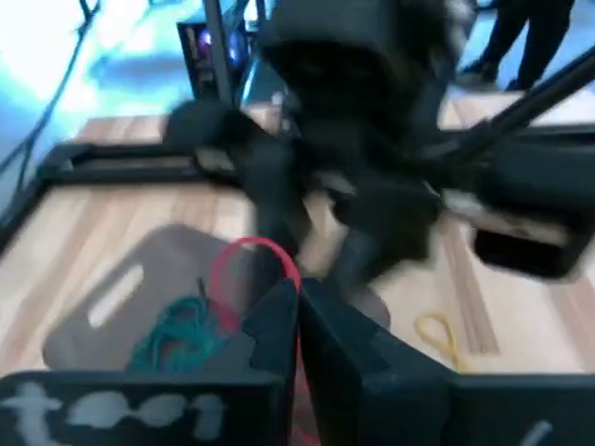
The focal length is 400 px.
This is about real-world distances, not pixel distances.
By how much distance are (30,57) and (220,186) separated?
3952 mm

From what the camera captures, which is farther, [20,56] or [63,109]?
[20,56]

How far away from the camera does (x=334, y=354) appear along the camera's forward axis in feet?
0.242

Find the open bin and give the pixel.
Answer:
(133, 309)

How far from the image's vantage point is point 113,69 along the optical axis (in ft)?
8.863

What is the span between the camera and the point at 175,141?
7.66 inches

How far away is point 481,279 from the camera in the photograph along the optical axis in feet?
1.164

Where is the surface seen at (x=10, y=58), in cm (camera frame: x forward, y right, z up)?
(322.4, -245.2, 140.7)

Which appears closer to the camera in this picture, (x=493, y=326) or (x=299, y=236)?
(x=299, y=236)

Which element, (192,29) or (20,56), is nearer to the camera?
(192,29)

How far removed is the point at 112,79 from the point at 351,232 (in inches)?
114.17

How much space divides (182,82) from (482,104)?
7.317 ft

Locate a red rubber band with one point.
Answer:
(252, 263)

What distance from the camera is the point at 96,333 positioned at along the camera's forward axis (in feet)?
1.088

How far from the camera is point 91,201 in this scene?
0.469 metres

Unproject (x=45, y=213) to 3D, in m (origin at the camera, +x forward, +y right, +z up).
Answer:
(0.458, -0.304, 0.011)

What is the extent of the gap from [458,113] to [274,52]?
1.498 ft

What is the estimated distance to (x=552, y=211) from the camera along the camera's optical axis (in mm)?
138

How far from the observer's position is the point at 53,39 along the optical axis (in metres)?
3.367
